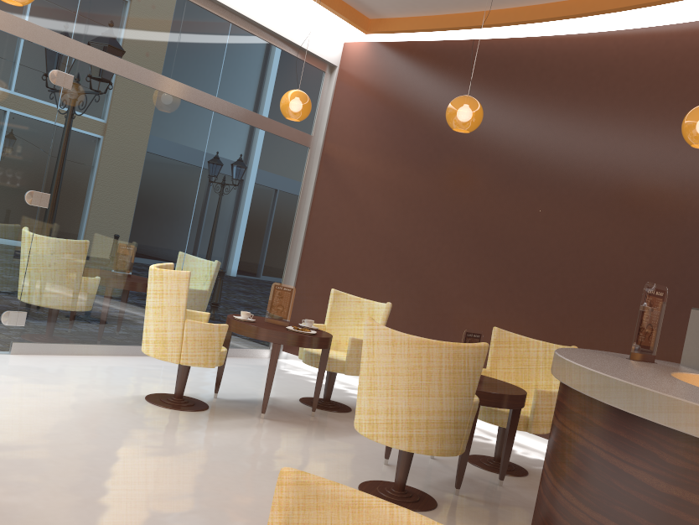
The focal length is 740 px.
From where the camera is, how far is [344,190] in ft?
27.8

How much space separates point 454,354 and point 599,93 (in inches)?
147

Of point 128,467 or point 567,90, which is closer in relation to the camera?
point 128,467

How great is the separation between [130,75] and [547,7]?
12.6ft

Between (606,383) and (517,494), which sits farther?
(517,494)

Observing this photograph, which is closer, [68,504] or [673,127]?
[68,504]

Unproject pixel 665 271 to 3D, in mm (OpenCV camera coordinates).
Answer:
(2545, 71, 5972)

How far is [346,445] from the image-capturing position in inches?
211

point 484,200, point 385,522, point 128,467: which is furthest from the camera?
point 484,200

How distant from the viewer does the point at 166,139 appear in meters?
7.03

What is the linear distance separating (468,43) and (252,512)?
18.5ft

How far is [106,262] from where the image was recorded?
6.72m

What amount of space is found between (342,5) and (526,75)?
7.01 feet

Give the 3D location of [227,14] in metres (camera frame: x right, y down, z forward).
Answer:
(-1.21, -2.45, 7.36)

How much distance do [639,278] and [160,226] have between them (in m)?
4.36

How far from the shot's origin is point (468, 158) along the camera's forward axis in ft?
24.8

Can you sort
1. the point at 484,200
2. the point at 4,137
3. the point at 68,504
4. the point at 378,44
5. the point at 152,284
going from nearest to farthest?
the point at 68,504
the point at 152,284
the point at 4,137
the point at 484,200
the point at 378,44

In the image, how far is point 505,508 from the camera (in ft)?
15.1

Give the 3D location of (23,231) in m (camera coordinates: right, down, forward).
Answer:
(-2.65, -0.26, 6.04)

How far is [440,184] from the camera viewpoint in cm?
773

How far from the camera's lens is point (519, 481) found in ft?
17.4

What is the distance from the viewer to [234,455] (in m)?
4.57

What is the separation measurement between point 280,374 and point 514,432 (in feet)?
10.6
